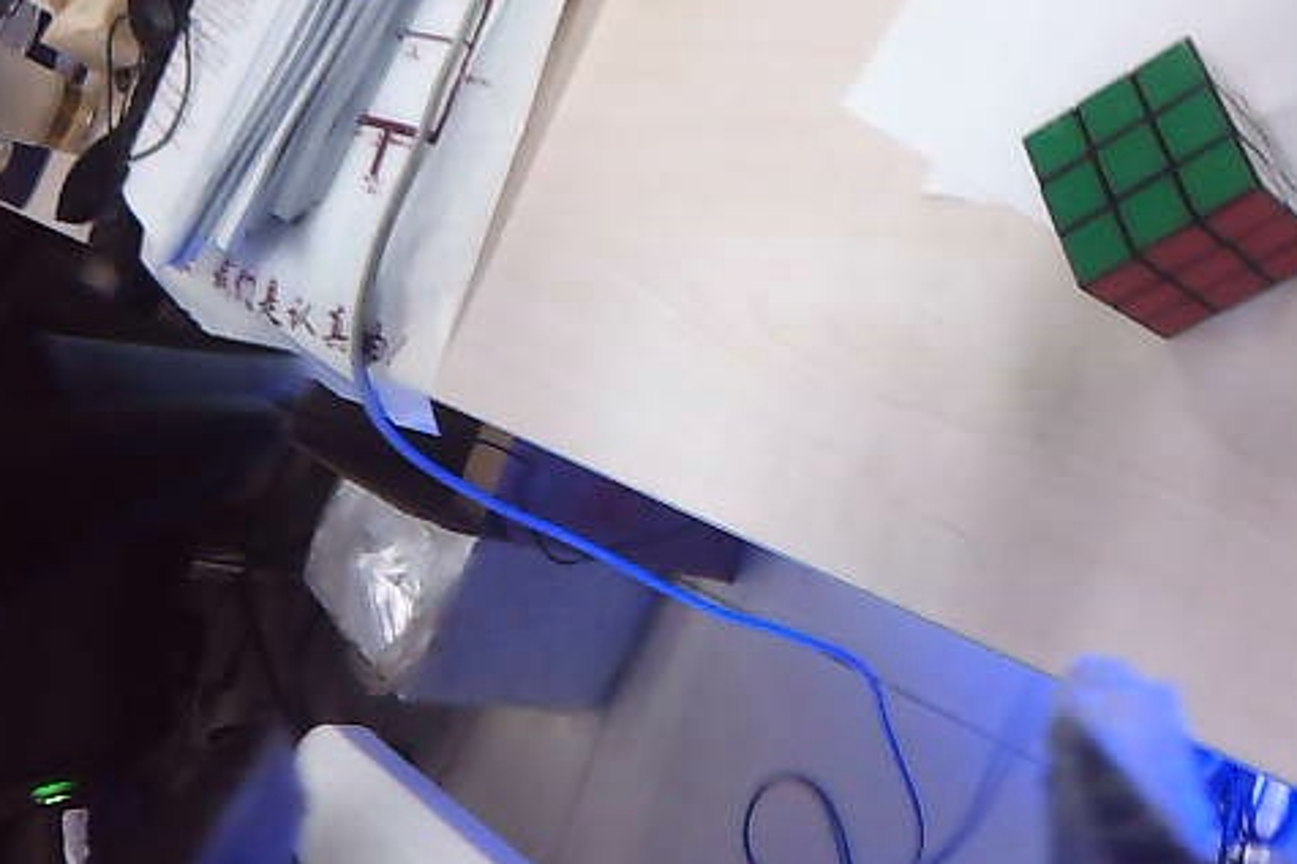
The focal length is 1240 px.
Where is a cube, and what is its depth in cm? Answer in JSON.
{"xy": [1178, 211], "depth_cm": 34.3}
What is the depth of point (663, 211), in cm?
58.2
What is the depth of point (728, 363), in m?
0.52
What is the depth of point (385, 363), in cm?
69.0
